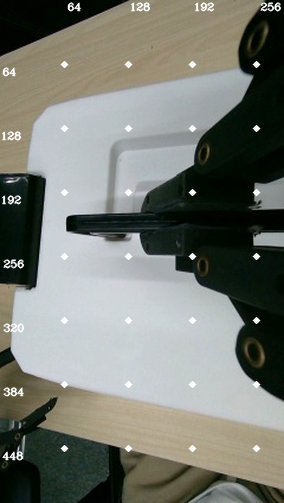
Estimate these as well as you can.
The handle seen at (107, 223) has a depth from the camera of 10 centimeters.
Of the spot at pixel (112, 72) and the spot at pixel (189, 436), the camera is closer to the spot at pixel (189, 436).
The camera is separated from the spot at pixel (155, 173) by 14 centimeters.
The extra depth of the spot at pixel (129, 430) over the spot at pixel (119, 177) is 16 centimeters.
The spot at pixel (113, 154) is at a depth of 15 centimeters.
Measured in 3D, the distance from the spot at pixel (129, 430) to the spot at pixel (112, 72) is 49 centimeters.
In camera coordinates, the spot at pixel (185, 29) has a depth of 34 centimeters.
